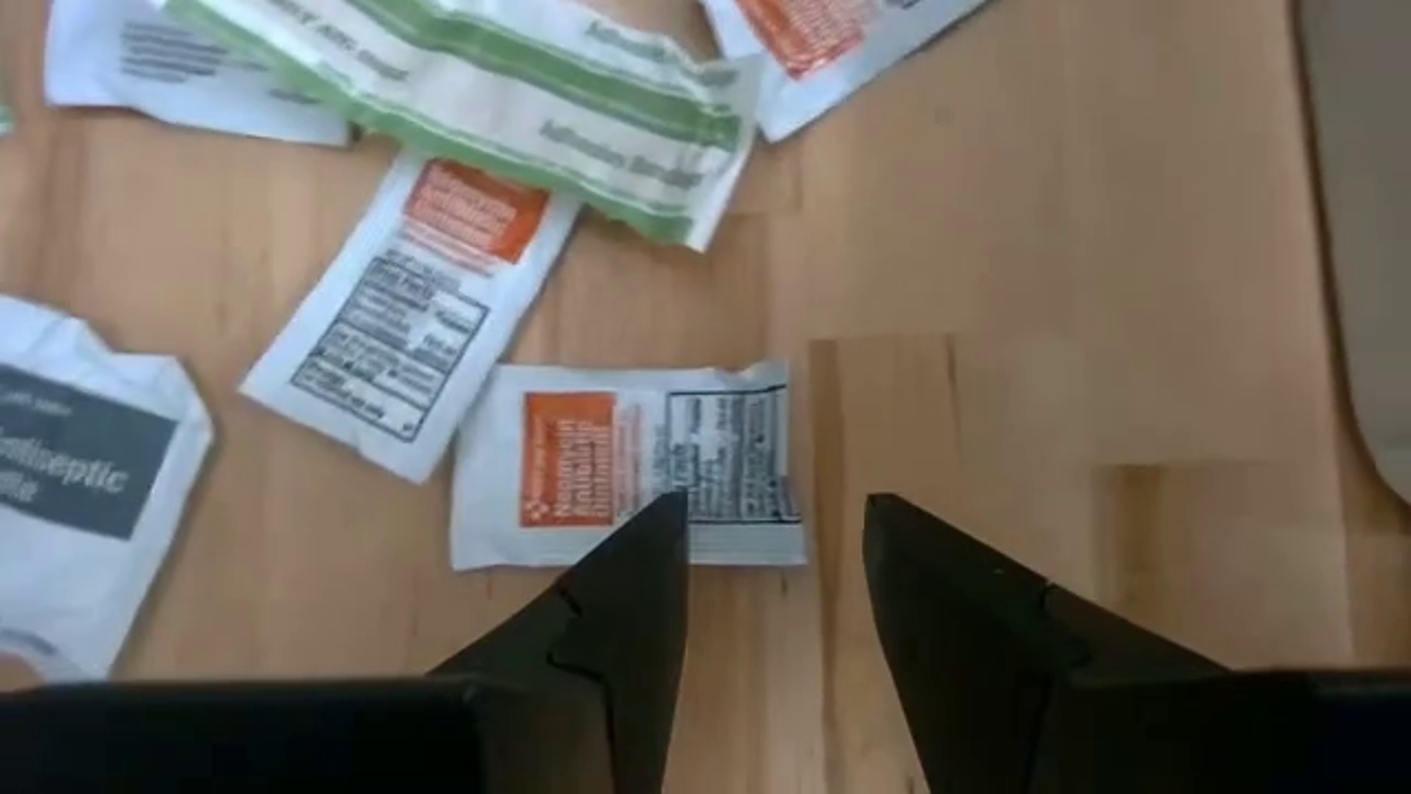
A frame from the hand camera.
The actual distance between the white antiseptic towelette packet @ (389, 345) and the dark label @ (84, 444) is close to 1.9 in.
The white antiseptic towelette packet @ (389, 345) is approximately 1.2 in in width.
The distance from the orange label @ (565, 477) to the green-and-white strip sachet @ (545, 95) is 2.4 in.
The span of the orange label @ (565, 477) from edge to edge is 0.6 in.
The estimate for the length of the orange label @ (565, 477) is 0.8 in.
